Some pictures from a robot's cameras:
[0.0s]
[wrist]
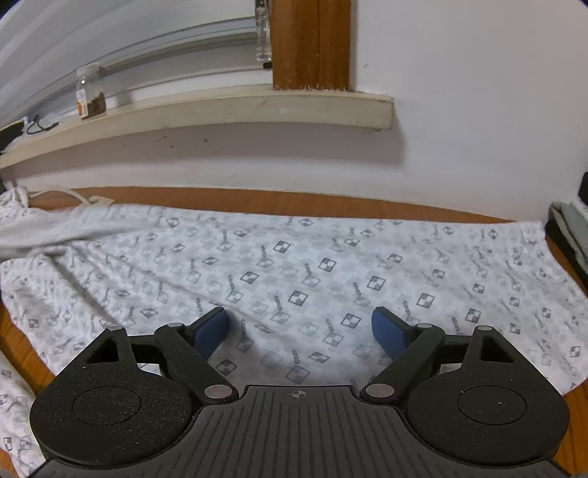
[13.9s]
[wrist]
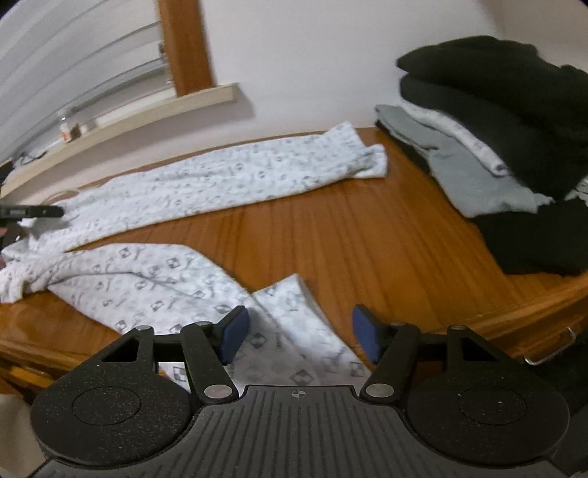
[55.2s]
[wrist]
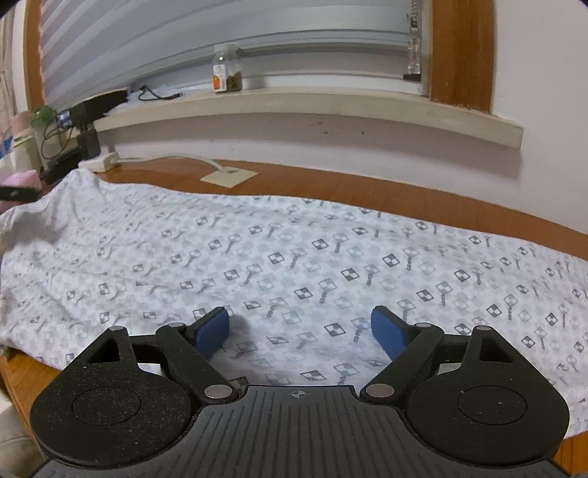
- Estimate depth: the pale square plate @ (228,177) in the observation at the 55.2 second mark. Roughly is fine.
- Close to 358mm.
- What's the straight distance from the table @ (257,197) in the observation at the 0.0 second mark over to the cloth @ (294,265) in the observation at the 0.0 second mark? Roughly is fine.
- Roughly 131mm in a straight line.
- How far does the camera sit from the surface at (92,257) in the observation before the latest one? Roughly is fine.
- Roughly 220mm from the viewpoint.
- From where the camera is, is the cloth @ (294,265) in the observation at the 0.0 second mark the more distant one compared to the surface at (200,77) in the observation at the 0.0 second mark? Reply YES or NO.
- NO.
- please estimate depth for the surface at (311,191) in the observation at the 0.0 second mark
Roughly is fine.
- 310mm, roughly.
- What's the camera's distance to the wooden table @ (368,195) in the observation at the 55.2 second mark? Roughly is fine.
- I'd say 297mm.
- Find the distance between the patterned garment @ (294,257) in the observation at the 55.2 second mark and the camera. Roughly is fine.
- 189mm, roughly.
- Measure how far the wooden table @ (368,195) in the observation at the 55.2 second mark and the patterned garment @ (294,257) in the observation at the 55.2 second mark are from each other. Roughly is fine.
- I'd say 149mm.
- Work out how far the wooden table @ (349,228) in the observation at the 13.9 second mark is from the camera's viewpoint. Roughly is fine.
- Roughly 245mm.
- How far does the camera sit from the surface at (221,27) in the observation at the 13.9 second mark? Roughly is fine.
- It's 344mm away.
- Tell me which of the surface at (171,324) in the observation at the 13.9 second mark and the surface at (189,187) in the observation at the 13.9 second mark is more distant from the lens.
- It would be the surface at (189,187) in the observation at the 13.9 second mark.
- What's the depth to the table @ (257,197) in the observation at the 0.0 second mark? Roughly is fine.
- Roughly 297mm from the viewpoint.
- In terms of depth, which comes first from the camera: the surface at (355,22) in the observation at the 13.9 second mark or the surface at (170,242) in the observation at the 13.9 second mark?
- The surface at (170,242) in the observation at the 13.9 second mark.
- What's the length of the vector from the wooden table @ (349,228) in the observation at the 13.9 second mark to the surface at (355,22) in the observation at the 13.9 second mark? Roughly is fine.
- About 388mm, straight-line.
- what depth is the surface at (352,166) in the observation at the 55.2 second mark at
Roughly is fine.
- 327mm, roughly.
